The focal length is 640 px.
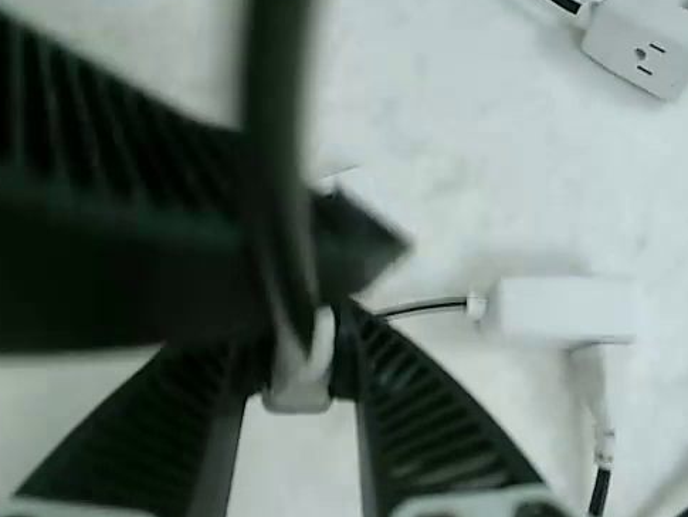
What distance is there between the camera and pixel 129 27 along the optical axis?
11.47 inches

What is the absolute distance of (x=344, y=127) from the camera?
0.273 m

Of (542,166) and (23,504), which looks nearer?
(23,504)

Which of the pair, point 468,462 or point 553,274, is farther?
point 553,274

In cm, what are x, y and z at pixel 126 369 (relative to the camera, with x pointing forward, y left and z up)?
(23.2, 7.8, -4.0)

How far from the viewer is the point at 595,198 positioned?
264 mm

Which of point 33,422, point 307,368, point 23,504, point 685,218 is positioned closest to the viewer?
point 23,504

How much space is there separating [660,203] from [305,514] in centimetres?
18.0

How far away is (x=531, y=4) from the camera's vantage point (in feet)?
0.987

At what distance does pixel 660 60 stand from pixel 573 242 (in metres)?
0.085

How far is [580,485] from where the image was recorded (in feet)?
0.734

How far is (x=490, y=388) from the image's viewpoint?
0.234 metres

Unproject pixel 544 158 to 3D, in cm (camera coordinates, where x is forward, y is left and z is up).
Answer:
(27.0, -8.3, 4.2)

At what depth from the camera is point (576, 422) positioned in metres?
0.231

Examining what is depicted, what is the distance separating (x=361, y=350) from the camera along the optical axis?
0.364 feet

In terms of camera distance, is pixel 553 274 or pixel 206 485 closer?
pixel 206 485

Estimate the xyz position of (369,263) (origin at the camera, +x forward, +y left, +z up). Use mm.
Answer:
(87, -3, -1)

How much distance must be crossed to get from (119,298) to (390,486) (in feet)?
0.144

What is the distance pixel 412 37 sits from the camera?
292 millimetres

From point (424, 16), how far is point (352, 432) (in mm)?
189

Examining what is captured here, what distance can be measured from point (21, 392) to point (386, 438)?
0.594 feet

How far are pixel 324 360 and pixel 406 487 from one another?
1.38 inches

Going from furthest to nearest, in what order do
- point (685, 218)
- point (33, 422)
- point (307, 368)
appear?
point (685, 218) → point (33, 422) → point (307, 368)
